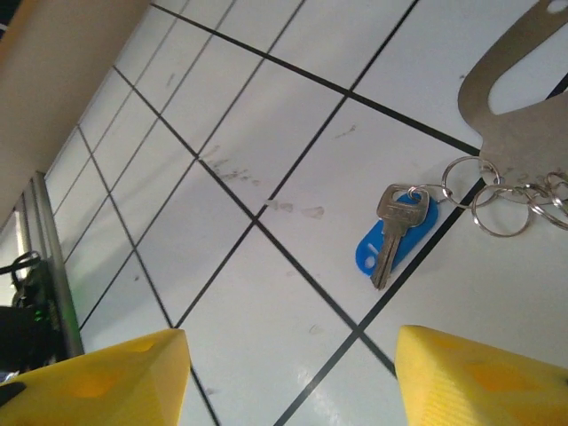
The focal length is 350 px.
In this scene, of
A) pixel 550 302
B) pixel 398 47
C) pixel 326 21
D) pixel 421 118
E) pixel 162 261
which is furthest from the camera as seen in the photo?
pixel 162 261

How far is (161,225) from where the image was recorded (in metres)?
0.30

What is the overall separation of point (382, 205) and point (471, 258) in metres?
0.05

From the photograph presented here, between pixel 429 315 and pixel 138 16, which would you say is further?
pixel 138 16

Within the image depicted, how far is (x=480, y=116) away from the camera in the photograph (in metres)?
0.17

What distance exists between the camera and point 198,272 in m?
0.25

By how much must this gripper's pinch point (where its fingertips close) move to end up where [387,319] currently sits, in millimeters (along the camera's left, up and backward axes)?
(-46, -13, -69)

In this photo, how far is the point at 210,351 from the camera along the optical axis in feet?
0.73

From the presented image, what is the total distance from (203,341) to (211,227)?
79 mm

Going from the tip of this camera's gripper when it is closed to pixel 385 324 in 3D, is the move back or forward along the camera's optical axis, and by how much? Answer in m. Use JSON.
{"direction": "forward", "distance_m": 0.069}

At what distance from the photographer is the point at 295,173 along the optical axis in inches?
8.84

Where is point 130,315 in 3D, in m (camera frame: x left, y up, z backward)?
(0.125, -0.081, -0.285)

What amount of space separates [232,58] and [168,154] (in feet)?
0.35

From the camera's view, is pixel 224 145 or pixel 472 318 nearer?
pixel 472 318

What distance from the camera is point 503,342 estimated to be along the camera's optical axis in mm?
133

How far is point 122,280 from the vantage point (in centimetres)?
30.8

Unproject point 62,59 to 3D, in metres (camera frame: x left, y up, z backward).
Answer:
(0.316, 0.224, -0.495)

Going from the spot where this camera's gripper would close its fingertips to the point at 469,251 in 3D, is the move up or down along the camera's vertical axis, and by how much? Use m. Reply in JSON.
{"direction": "up", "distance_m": 0.019}

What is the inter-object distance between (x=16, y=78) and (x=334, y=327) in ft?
1.83

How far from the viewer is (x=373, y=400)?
0.15m

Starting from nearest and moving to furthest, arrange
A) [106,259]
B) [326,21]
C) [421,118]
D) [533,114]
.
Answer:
[533,114] < [421,118] < [326,21] < [106,259]

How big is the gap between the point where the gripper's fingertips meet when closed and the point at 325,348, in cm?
9.1

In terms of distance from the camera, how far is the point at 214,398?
0.21m

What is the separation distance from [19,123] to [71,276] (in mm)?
295

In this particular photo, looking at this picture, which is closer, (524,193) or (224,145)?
(524,193)

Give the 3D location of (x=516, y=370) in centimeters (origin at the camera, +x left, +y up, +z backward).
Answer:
(-4.6, -3.0, -6.8)

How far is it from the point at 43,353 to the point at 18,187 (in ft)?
1.17
